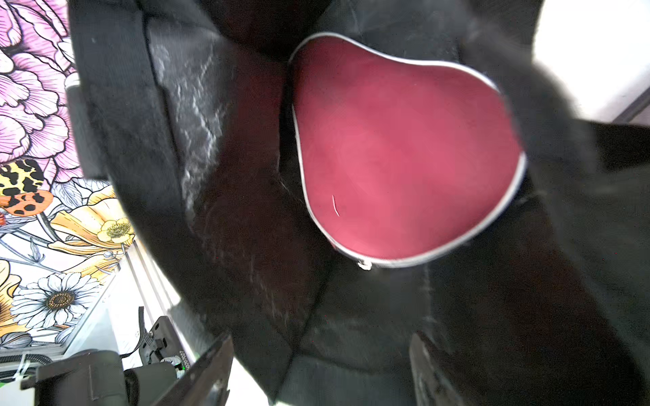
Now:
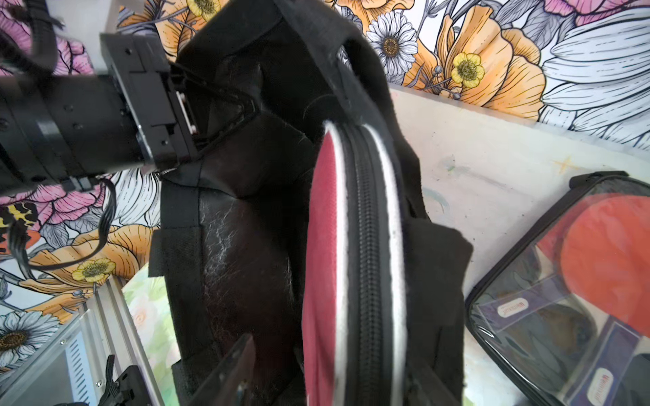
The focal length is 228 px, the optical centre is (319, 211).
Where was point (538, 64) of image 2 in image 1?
out of view
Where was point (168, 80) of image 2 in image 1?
moved
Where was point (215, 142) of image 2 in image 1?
out of view
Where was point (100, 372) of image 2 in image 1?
[137, 324]
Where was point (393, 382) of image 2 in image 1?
moved
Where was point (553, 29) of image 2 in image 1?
out of view
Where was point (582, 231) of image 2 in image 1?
out of view
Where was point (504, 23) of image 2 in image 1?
out of view
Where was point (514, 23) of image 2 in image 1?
out of view
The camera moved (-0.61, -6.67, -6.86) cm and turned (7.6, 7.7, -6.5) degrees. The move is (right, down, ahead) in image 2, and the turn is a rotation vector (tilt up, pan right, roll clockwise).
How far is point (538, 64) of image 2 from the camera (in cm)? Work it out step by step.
In image 1: out of view, so can't triangulate
Depth by eye ≈ 35.9 cm
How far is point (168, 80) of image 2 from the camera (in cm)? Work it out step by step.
In image 1: it moved, so can't triangulate
Depth by eye ≈ 13.5 cm
